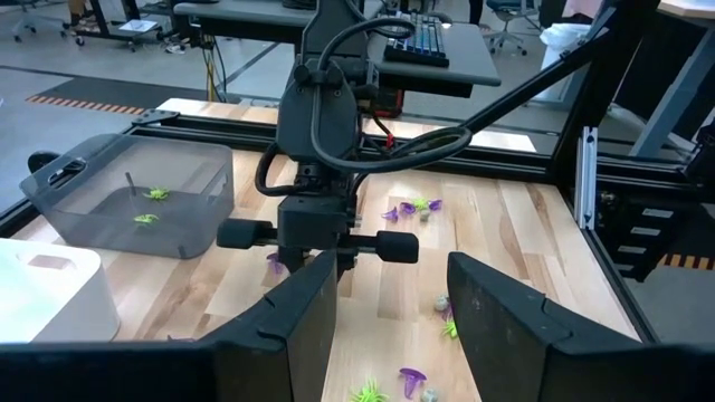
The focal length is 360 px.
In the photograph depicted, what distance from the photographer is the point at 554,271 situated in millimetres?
440

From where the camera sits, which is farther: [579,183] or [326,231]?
[579,183]

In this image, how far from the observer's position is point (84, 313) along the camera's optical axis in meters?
0.29

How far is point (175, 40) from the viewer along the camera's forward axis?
155.88 inches

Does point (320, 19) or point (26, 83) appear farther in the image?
point (26, 83)

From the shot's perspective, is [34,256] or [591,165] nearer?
[34,256]

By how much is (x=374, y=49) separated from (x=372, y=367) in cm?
77.8

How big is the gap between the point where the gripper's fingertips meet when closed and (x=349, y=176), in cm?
22.5

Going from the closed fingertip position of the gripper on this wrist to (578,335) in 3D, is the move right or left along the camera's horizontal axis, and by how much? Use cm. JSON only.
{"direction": "right", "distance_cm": 2.6}

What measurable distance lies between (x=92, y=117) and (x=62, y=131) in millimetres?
230

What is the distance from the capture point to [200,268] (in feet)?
1.35

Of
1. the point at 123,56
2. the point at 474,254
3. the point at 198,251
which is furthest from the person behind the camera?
the point at 123,56

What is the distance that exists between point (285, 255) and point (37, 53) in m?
4.58

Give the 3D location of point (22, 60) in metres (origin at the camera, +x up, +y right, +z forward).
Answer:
(1.301, -3.062, 3.255)

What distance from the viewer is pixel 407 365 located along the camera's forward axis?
334 millimetres

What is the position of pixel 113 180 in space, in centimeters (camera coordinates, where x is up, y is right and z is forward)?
(3.4, -34.8, 50.5)

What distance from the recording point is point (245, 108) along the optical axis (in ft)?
2.42

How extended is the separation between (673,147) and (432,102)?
1535mm

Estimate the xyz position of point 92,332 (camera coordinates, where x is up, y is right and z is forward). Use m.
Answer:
(-0.109, -0.229, 0.305)

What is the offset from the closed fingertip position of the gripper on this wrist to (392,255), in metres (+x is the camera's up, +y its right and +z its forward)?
(-0.026, 0.018, 0.214)

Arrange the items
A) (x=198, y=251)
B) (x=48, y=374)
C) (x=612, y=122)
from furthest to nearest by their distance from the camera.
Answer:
(x=612, y=122), (x=198, y=251), (x=48, y=374)

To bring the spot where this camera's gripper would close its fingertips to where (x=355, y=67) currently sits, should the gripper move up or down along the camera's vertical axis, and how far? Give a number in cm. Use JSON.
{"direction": "up", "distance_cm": 13.9}

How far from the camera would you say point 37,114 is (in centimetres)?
247.2

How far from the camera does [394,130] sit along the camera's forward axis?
697 millimetres

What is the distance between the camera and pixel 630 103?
2798 mm

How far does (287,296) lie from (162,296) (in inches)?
14.44

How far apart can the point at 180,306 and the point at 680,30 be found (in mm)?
3106
